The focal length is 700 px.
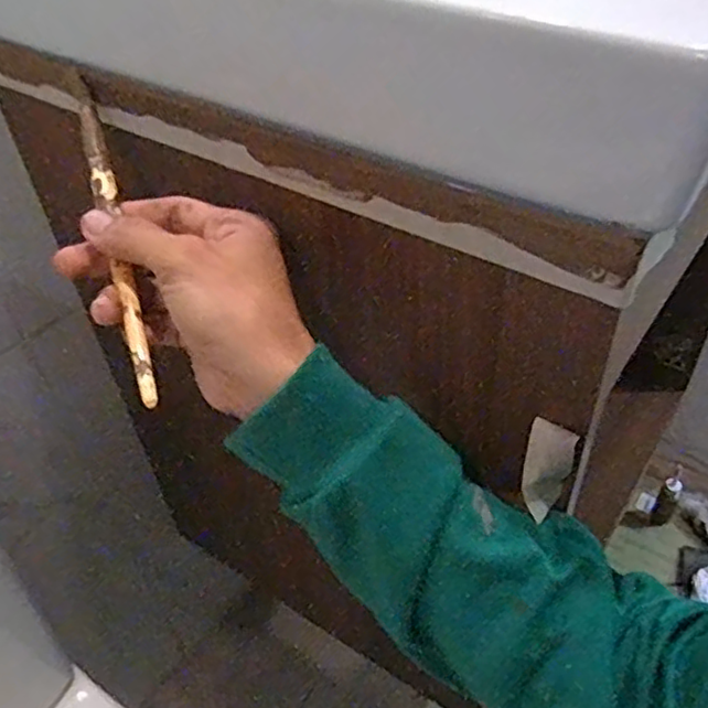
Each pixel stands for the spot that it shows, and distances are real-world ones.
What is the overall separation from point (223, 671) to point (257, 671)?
3.1 cm

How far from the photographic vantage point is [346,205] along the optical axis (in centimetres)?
34.4

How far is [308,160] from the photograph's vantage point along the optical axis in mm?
347

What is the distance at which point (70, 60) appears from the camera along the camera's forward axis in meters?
0.417

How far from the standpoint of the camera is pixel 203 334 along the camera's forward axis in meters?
0.324

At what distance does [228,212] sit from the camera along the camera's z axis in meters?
0.363

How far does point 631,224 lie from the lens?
264 mm

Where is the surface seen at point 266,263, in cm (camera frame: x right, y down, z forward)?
(-3.9, -4.2, 33.6)

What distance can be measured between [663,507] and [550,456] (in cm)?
82.5

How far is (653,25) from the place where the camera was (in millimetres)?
551

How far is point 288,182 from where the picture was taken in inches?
14.28

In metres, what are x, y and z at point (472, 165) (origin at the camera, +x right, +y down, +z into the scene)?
(0.050, -0.076, 0.286)

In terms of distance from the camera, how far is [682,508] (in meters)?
1.040

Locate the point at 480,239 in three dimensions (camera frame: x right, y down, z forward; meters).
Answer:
(0.057, -0.049, 0.305)

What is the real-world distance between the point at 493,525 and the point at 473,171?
0.550ft
